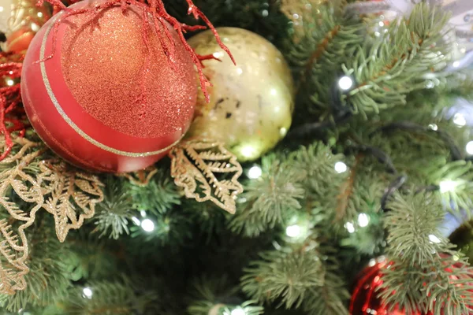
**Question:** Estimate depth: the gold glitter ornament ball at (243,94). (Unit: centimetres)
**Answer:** 32.5 cm.

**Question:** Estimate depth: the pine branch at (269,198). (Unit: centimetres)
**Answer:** 32.0 cm.

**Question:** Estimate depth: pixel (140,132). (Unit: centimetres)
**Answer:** 29.2 cm.

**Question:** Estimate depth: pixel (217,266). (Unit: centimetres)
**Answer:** 42.4 cm.

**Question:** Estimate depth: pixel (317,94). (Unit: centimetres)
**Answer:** 35.6 cm.

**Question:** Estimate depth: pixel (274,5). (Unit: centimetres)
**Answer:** 38.4 cm.

